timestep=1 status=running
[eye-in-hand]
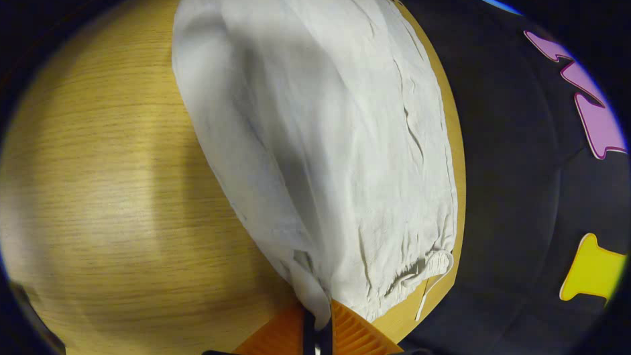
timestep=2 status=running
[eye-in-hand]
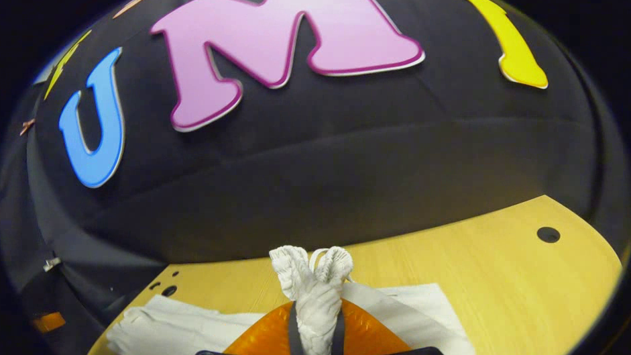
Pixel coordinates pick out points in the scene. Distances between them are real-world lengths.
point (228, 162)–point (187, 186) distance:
0.14 meters
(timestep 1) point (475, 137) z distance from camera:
0.44 meters
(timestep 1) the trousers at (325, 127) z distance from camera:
0.13 meters
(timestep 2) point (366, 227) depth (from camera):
0.47 meters
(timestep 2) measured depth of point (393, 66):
0.29 meters
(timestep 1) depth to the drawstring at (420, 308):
0.26 meters
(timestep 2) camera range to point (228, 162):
0.39 meters
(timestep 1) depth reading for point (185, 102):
0.09 meters
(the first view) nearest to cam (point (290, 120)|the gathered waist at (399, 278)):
point (290, 120)
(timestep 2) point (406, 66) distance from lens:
0.29 meters
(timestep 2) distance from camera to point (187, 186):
0.43 meters
